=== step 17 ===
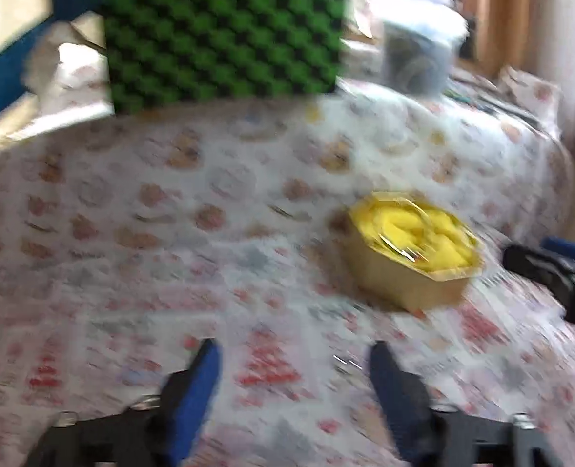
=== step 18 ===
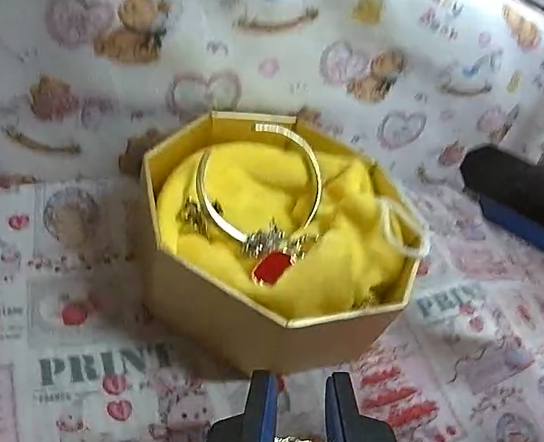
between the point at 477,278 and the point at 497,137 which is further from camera The point at 497,137.
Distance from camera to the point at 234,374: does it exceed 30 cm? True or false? False.
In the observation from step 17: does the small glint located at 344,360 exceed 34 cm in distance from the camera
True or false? False.
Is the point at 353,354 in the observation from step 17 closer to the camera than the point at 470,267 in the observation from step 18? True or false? True.
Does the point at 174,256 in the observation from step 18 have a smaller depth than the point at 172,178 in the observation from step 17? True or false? True.
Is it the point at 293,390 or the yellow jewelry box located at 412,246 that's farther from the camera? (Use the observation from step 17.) The yellow jewelry box located at 412,246.
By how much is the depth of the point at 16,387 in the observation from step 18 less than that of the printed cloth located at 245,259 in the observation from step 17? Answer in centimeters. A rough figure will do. 14 cm.
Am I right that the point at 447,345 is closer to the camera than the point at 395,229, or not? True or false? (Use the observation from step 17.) True.
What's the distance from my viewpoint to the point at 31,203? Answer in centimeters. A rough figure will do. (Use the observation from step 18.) 18 cm.
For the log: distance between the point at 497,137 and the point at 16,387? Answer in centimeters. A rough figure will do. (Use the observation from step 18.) 33 cm.
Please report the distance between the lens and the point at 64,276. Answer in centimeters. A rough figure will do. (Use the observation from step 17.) 24 cm.
